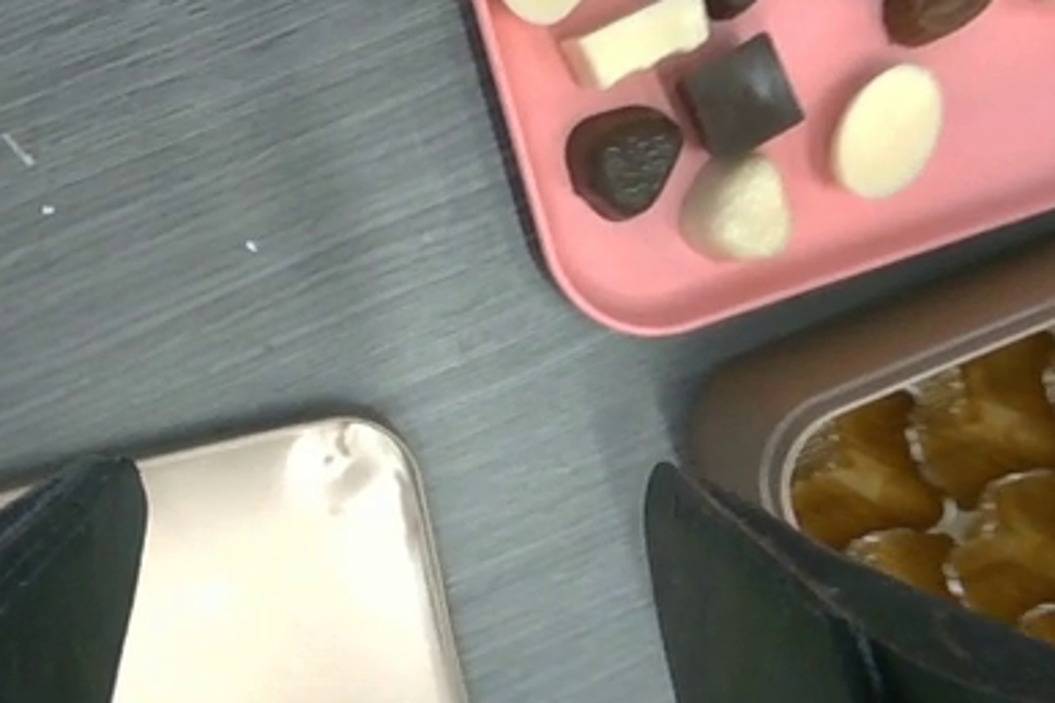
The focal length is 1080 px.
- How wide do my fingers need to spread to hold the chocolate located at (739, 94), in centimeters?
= 2.9
